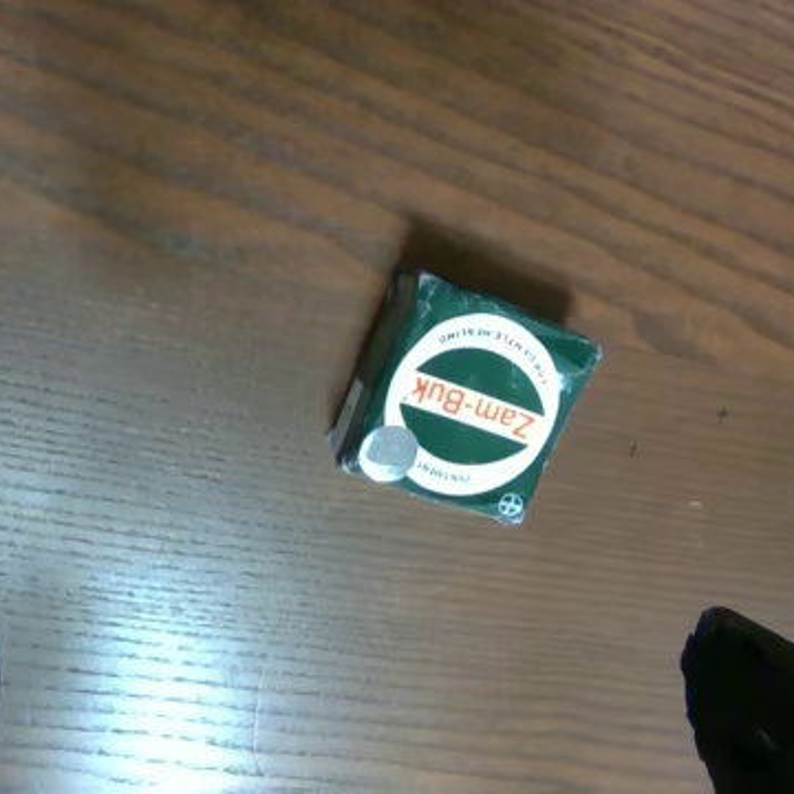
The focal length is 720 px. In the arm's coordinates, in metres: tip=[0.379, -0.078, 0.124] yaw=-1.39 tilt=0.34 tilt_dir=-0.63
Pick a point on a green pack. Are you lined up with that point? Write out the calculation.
Green pack: pixel (473, 373)
Spot straight below the gripper: (221, 413)
Error right in the picture: about 0.070 m
Error up in the picture: about 0.016 m
Picture right, in the arm's axes = (cos(yaw), sin(yaw)) = (cos(-1.39), sin(-1.39)) = (0.180, -0.984)
Picture up, in the arm's axes = (-sin(yaw), cos(yaw)) = (0.984, 0.180)
Move = error right * picture right + error up * picture up = 0.070 * (0.180, -0.984) + 0.016 * (0.984, 0.180) = (0.028, -0.066) m
New position = tip + move = (0.379, -0.078) + (0.028, -0.066) = (0.407, -0.144) m
Length of the move = sqrt(0.028^2 + (-0.066)^2) = 0.072 m
Lined up (within 0.02 m)? 0.072 >= 0.02, so no
